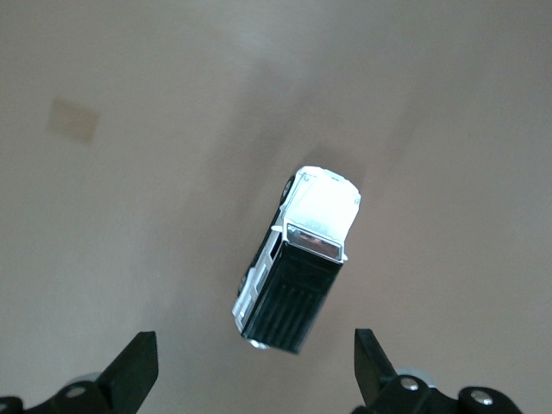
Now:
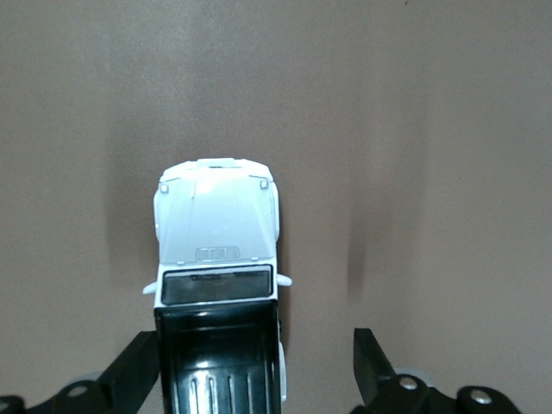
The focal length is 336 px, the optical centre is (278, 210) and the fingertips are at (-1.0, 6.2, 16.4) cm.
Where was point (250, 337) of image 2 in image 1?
[321, 277]
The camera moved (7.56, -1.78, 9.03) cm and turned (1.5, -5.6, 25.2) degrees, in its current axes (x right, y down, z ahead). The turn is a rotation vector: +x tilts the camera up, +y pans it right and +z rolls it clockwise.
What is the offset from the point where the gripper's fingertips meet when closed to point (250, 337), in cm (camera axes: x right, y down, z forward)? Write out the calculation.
In image 1: (321, 277)
Lens distortion: small
Corrected for the turn = (321, 277) rotated by (-1.5, 5.6, -25.2) degrees = (381, 255)
Shift in x = 381 - 250 = 131 px
Pixels from centre = 381 - 278 = 103 px
Depth = (focal length × move right - pixels from centre × move ahead) / shift = (336 × 7.56 - 103 × 9.03) / 131 = (2540.16 - 930.09) / 131 = 1610.07 / 131 = 12.3 cm
Right of the camera = (x - centre x) × depth / focal length = (250 - 278) × 12.3 / 336 = -1.0 cm
Down from the camera = (y - centre y) × depth / focal length = (337 - 210) × 12.3 / 336 = 4.6 cm
Offset = (right, down, depth) - fingertips = (-1.0, 4.6, 12.3) - (-1.0, 6.2, 16.4) = (0.0, -1.6, -4.1) cm
Between the fingers? no
